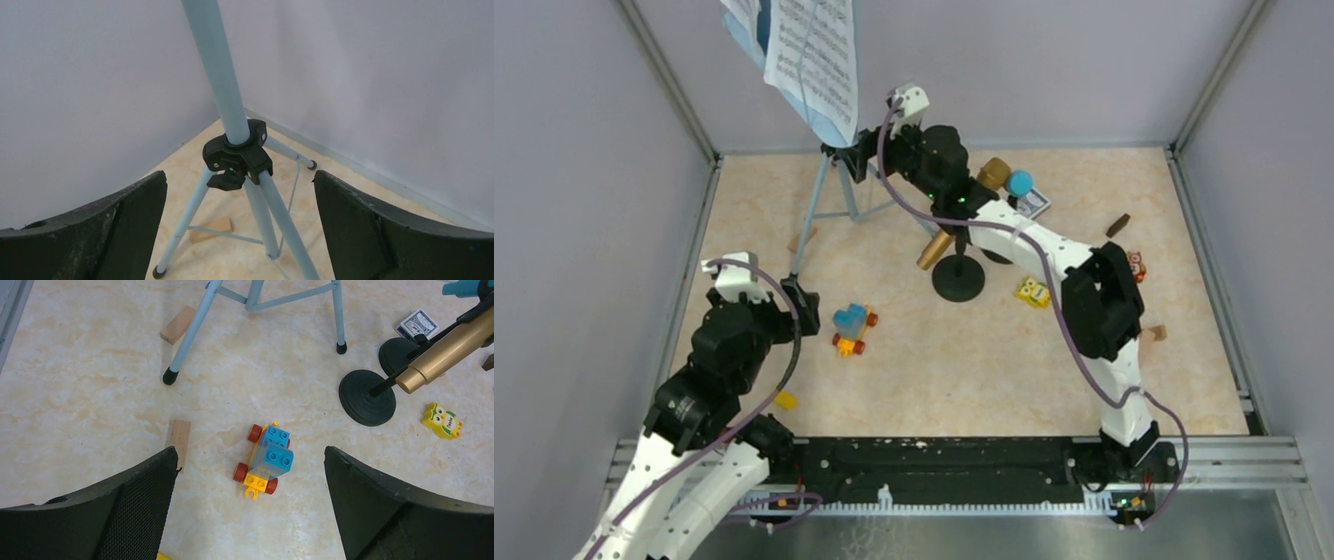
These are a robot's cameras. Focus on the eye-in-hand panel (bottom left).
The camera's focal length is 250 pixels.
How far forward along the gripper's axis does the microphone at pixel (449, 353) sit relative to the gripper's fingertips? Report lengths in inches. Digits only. 5.9
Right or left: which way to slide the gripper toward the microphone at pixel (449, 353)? right
